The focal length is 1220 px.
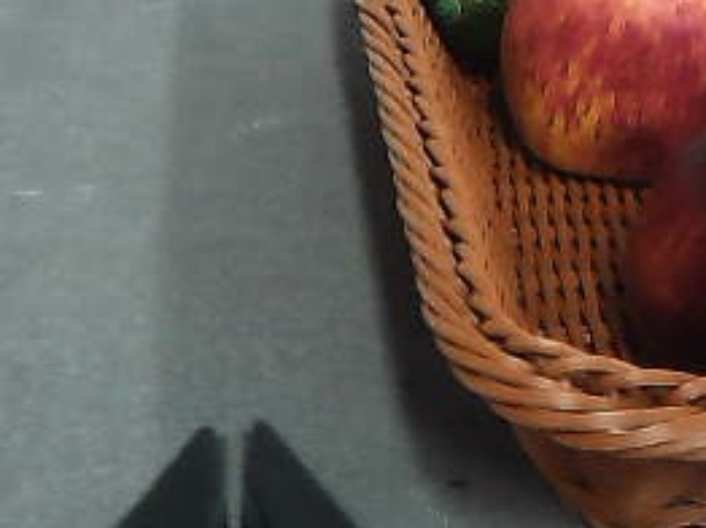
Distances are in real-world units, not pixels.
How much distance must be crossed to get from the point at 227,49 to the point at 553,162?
0.14m

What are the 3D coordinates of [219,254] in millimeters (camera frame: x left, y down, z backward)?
(38, -3, -344)

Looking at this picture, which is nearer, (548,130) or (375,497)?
(375,497)

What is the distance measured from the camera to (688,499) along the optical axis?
25.2 cm

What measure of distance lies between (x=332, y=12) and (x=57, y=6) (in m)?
0.11

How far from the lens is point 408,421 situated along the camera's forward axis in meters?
0.29

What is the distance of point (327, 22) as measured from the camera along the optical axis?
465 millimetres

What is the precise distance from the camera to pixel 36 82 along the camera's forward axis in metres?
0.42

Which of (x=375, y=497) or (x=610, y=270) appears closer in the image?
(x=375, y=497)

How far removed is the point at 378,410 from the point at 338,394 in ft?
0.04

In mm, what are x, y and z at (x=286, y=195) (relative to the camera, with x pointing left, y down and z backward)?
(20, -21, -369)

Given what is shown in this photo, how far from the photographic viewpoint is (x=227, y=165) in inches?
15.04

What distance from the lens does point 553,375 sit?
220 mm

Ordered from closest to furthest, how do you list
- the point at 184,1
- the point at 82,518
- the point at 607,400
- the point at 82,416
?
the point at 607,400 < the point at 82,518 < the point at 82,416 < the point at 184,1

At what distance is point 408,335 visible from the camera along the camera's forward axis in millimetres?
320

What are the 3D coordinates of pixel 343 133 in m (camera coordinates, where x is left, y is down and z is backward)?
(0.003, -0.043, -0.400)

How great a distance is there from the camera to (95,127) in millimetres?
397

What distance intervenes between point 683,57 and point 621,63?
0.01 meters

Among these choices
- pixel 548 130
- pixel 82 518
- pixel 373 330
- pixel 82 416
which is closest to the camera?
pixel 82 518

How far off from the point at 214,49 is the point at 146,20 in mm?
36

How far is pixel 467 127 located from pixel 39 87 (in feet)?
0.50

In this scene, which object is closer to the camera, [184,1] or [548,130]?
[548,130]

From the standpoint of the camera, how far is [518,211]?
34.9 centimetres
